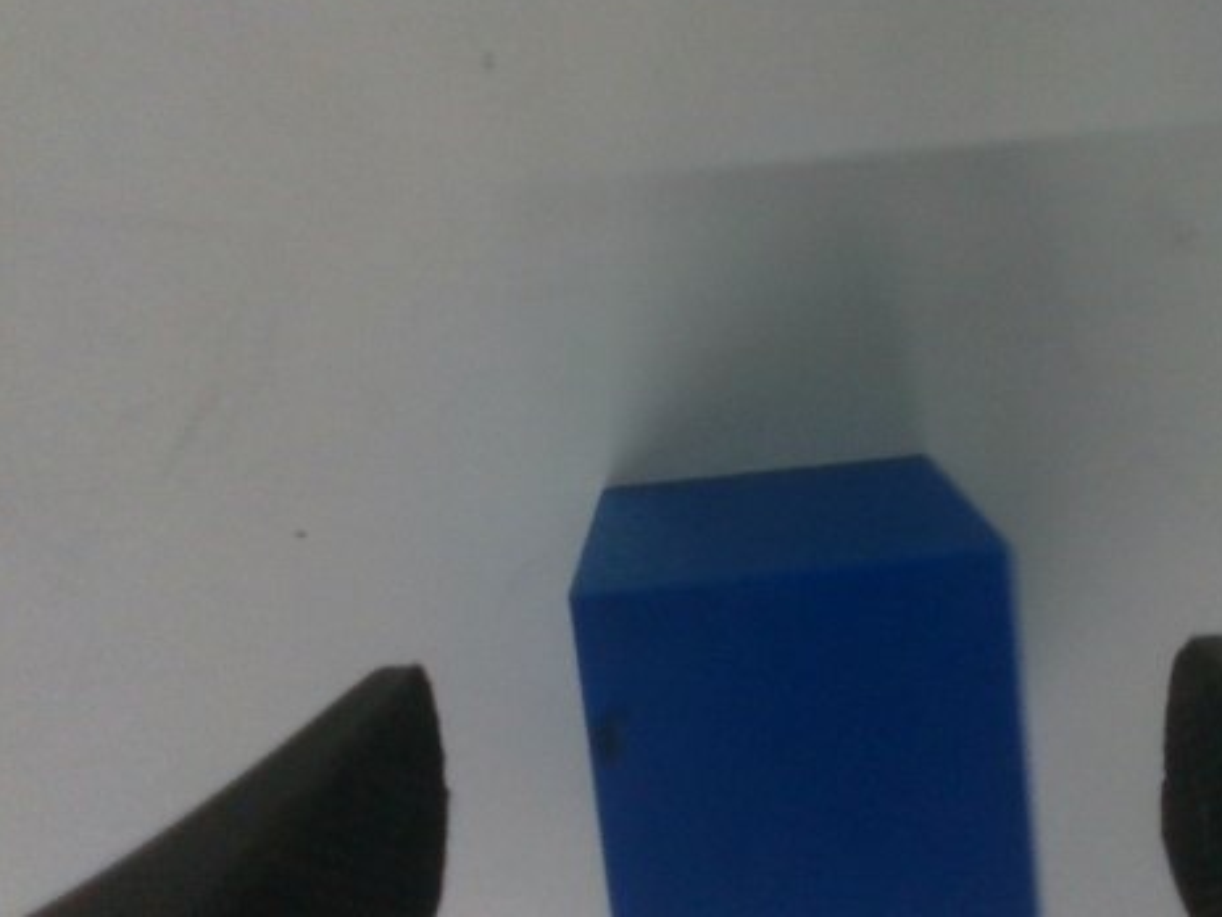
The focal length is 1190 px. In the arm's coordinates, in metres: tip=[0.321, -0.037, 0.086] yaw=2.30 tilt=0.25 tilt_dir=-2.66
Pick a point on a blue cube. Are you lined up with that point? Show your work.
Blue cube: pixel (801, 681)
Spot straight below the gripper: (814, 696)
Gap right in the image ≈ -0.001 m
Gap up in the image ≈ 0.001 m
Image right, in the arm's axes = (cos(yaw), sin(yaw)) = (cos(2.30), sin(2.30)) = (-0.666, 0.746)
Image up, in the arm's axes = (-sin(yaw), cos(yaw)) = (-0.746, -0.666)
Move = gap right × image right + gap up × image up = -0.001 × (-0.666, 0.746) + 0.001 × (-0.746, -0.666) = (0.000, -0.001) m
Goal = tip + move = (0.321, -0.037) + (0.000, -0.001) = (0.321, -0.038) m
Length of the move = √(0.000² + (-0.001)²) = 0.001 m
Lined up (within 0.02 m)? 0.001 < 0.02, so yes
